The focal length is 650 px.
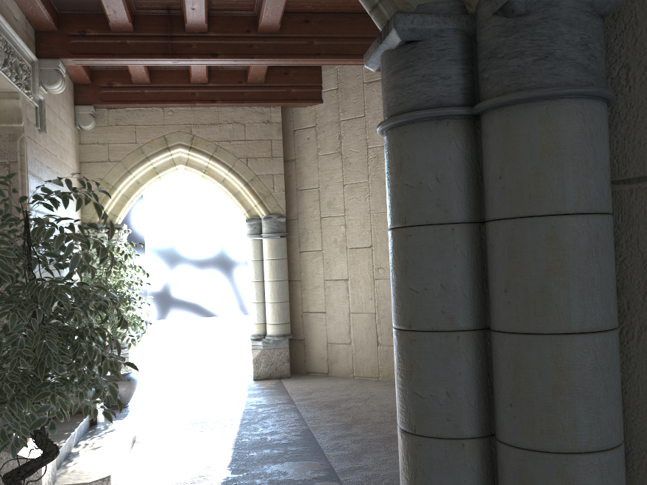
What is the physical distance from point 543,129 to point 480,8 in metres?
0.31

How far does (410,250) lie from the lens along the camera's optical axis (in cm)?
145

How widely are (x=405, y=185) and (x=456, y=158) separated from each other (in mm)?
125

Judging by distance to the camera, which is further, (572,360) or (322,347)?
(322,347)

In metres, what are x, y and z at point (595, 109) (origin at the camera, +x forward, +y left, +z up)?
(1.31, -0.54, 0.26)

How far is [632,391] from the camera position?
140 centimetres

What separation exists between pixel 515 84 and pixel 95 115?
619 centimetres

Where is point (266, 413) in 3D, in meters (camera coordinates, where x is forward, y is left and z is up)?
(5.35, 0.47, -1.41)

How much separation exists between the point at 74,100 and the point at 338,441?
4.42 meters

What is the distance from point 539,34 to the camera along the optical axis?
129 centimetres

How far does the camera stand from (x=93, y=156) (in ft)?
22.1

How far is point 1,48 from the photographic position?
4.15 metres

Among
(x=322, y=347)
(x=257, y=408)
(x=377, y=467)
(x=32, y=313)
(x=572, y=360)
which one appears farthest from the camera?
(x=322, y=347)

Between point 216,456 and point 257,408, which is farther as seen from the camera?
point 257,408

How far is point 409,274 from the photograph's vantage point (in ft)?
4.76

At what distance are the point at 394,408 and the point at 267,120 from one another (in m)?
3.41

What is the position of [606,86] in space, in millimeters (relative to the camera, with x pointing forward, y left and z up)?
(1353, -577, 318)

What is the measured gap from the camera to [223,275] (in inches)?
345

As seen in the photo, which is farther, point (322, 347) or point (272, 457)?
point (322, 347)

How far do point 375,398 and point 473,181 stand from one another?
458cm

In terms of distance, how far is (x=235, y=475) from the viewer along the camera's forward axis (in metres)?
3.76

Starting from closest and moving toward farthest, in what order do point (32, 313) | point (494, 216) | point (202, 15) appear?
point (494, 216)
point (32, 313)
point (202, 15)

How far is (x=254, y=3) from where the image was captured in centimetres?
529
